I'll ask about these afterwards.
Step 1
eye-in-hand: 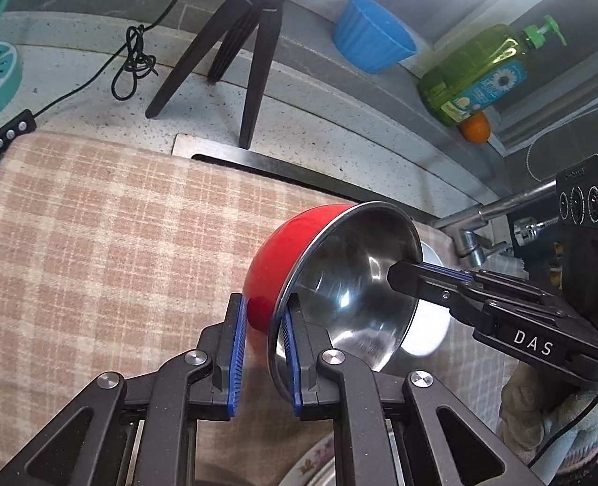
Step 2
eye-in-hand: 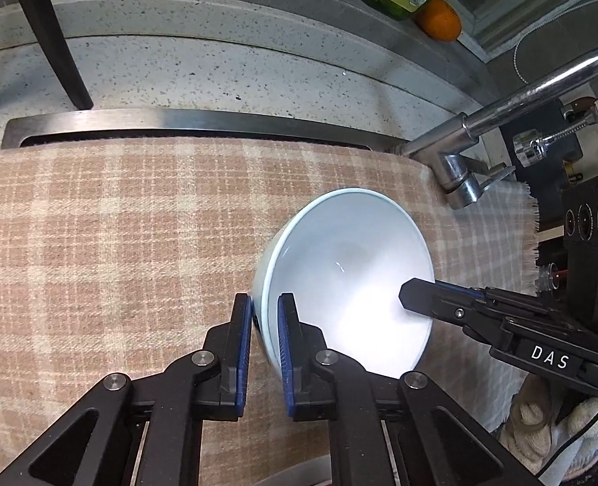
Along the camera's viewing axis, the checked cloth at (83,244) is thirteen centimetres out.
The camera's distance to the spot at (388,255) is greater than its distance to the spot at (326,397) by ten centimetres.
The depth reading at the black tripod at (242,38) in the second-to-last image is twenty-one centimetres.
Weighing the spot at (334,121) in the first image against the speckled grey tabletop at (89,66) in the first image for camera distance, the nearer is the speckled grey tabletop at (89,66) in the first image.
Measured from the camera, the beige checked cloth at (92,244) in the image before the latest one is seventeen centimetres away.
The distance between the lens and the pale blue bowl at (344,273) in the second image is seventeen centimetres.
